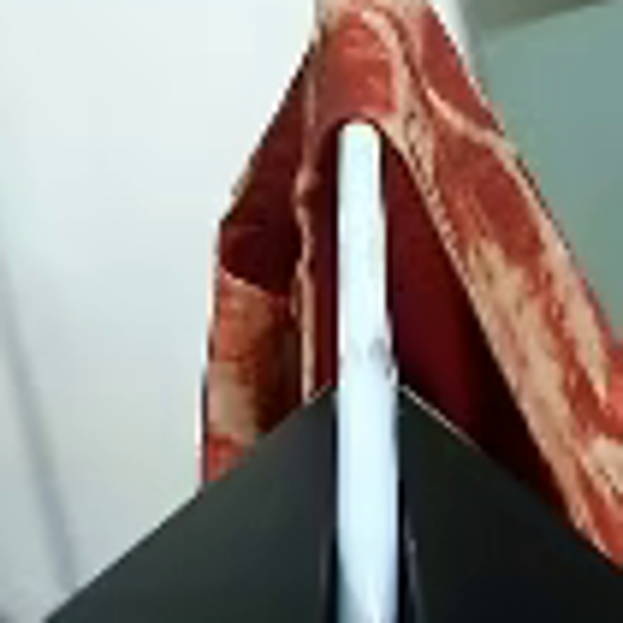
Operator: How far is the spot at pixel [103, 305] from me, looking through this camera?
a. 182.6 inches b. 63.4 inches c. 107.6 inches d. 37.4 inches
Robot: b
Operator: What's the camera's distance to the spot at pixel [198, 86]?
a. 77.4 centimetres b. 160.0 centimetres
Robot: b
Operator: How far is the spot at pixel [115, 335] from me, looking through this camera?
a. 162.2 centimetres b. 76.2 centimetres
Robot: a
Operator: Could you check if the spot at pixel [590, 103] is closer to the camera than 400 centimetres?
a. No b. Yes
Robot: b
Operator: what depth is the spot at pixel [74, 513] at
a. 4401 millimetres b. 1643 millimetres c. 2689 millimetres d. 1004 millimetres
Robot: b
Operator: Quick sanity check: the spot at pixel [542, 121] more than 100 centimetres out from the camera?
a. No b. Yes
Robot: b
